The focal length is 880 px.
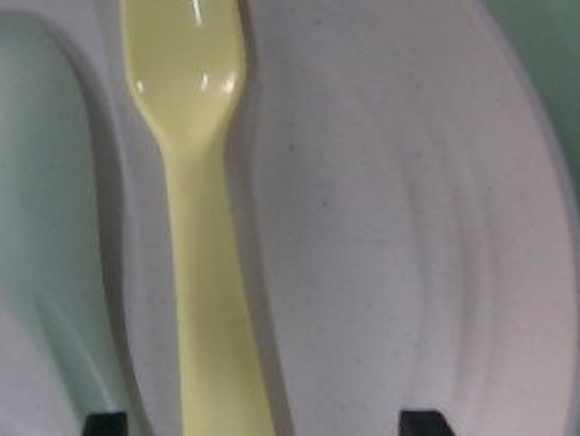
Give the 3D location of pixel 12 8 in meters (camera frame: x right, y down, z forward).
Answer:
(-0.059, -0.045, 0.182)

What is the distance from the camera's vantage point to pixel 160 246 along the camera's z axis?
19.1 centimetres

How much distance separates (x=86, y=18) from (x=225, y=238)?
5.6 cm

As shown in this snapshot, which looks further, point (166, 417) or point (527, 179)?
point (166, 417)

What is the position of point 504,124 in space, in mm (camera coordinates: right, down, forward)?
(40, -18, 171)

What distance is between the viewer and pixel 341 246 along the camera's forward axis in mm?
190

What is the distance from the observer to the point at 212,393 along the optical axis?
0.187 meters

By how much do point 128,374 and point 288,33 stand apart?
3.20 inches

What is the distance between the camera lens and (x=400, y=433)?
174mm

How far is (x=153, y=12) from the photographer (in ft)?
0.583

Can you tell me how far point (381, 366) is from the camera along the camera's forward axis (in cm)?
19.2

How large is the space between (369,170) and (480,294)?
3.3 cm

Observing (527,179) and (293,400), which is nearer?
(527,179)

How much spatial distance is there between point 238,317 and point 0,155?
0.060 m

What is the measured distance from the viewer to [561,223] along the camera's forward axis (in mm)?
171

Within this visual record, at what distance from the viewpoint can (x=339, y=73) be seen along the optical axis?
183 mm

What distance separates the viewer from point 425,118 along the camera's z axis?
7.10 inches

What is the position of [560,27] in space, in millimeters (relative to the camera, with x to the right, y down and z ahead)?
(56, -40, 188)

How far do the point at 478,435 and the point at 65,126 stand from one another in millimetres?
105

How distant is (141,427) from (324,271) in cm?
5.3
